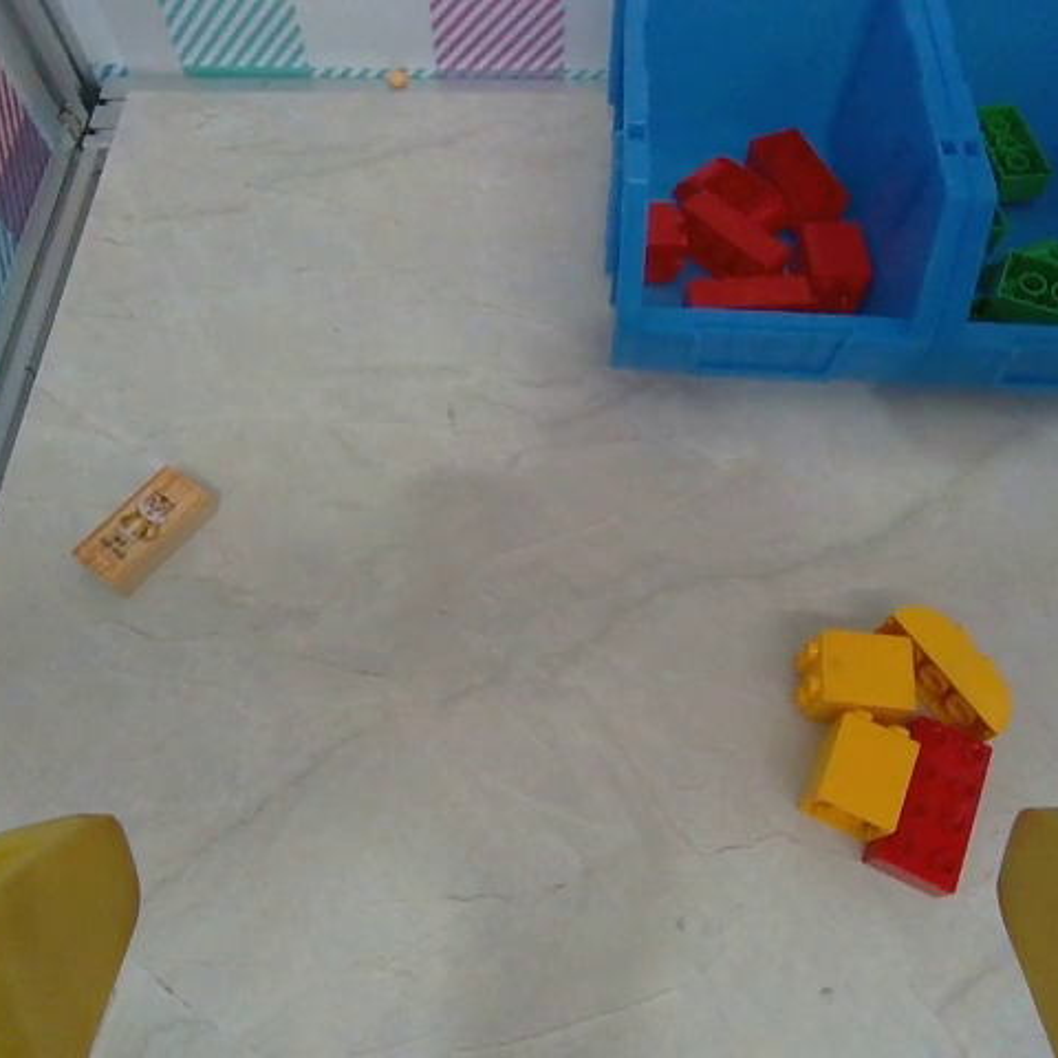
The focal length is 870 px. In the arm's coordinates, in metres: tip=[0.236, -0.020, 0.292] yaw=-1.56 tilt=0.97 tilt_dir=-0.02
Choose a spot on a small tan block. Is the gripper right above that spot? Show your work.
Small tan block: pixel (146, 527)
Where the gripper would land: (535, 974)
Offset right in the image ≈ -0.182 m
Offset up in the image ≈ 0.186 m
Image right, in the arm's axes = (cos(yaw), sin(yaw)) = (cos(-1.56), sin(-1.56)) = (0.011, -1.000)
Image up, in the arm's axes = (-sin(yaw), cos(yaw)) = (1.000, 0.011)
Move = offset right · image right + offset up · image up = -0.182 · (0.011, -1.000) + 0.186 · (1.000, 0.011) = (0.184, 0.184) m
New position = tip + move = (0.236, -0.020) + (0.184, 0.184) = (0.420, 0.164) m
Length of the move = √(0.184² + 0.184²) = 0.260 m
Lined up (within 0.02 m)? 0.260 ≥ 0.02, so no
